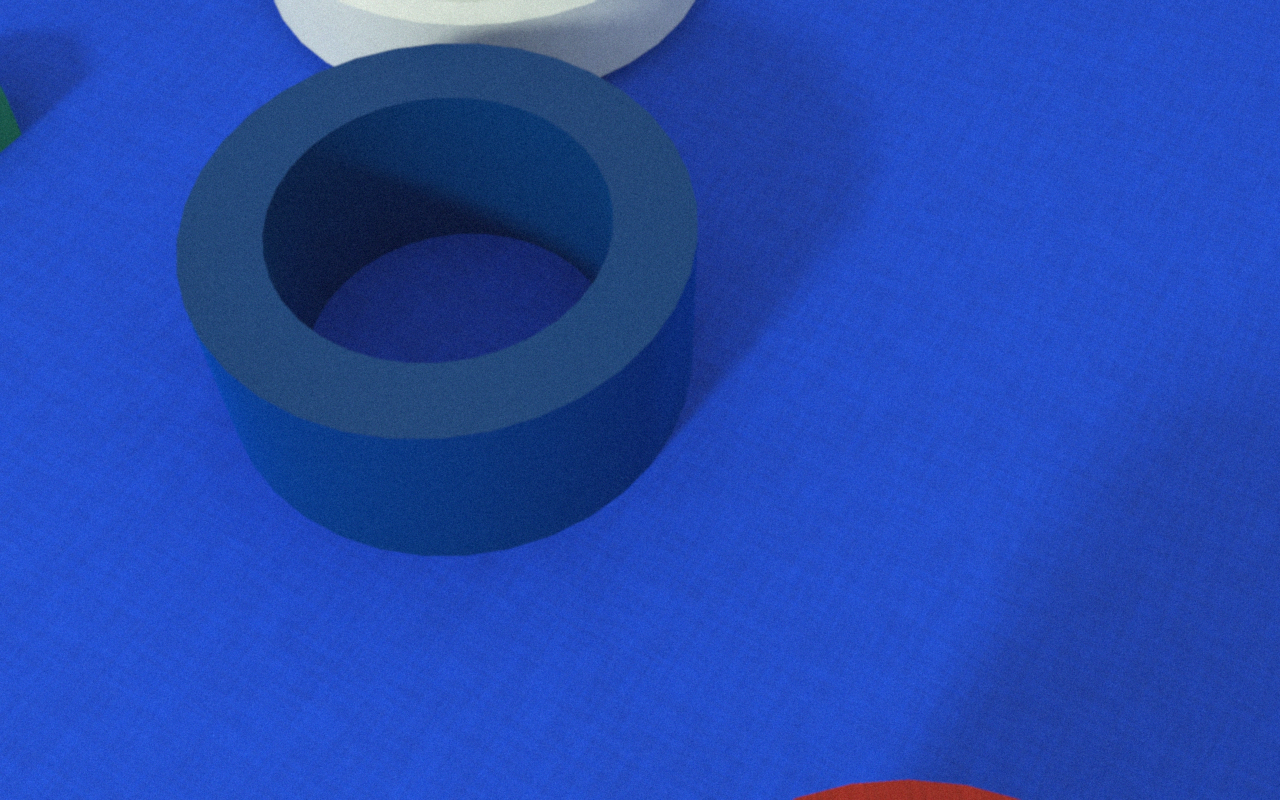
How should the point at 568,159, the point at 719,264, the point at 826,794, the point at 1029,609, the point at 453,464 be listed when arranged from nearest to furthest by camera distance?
the point at 826,794, the point at 453,464, the point at 1029,609, the point at 568,159, the point at 719,264

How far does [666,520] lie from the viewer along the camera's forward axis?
33.3cm

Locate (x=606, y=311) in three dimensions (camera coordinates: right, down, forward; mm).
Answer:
(-7, -18, 306)

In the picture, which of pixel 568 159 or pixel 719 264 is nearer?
pixel 568 159

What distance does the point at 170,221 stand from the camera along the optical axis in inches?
15.13

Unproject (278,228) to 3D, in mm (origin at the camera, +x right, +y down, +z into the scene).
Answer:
(-81, -38, 331)

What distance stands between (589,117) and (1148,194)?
0.154m

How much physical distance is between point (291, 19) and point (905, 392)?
0.202 metres

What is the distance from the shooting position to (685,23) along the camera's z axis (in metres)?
0.426

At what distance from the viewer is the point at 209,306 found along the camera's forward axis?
1.009 feet

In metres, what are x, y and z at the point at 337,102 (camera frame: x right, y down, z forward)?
(-0.070, -0.069, 0.341)

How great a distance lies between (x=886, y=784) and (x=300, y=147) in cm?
20.7

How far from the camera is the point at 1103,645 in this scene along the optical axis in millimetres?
315

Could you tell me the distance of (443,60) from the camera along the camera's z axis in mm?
349

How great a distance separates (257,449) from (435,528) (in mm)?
43

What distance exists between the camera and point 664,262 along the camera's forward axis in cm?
31.4

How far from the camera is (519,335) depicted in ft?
1.191

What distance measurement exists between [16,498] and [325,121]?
11.1 centimetres

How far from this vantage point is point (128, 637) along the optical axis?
1.042 ft

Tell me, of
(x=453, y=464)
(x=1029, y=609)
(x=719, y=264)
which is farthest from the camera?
(x=719, y=264)

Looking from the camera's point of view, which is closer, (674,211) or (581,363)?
(581,363)

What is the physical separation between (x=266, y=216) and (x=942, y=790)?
0.652 feet
